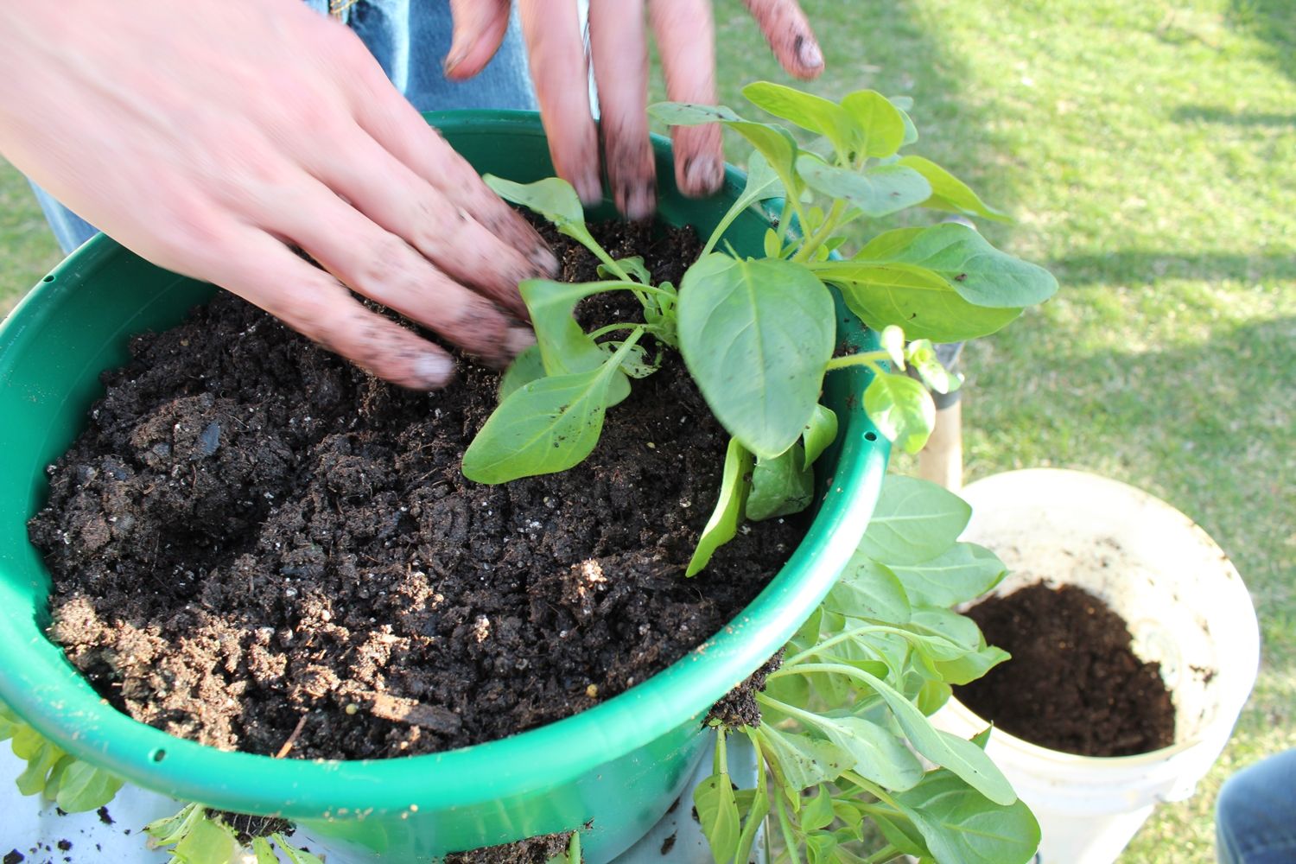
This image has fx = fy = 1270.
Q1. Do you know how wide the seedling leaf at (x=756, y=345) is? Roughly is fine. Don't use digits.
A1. Four centimetres.

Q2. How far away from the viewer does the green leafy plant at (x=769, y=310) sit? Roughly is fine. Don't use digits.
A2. Thirty-five centimetres.

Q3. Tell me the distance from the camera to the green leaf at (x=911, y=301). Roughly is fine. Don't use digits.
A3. Thirty-eight centimetres.

